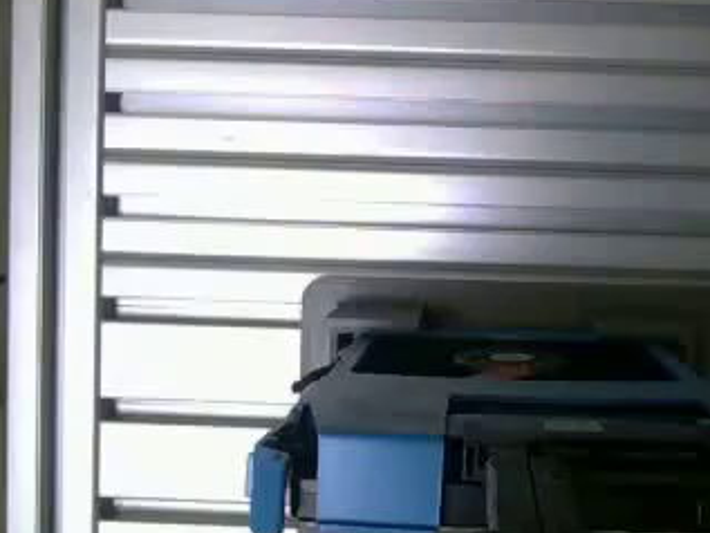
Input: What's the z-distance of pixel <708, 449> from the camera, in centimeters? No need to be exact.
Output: 18 centimeters
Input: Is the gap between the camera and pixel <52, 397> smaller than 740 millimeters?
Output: yes
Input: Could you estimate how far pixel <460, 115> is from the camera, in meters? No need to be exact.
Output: 0.33 meters
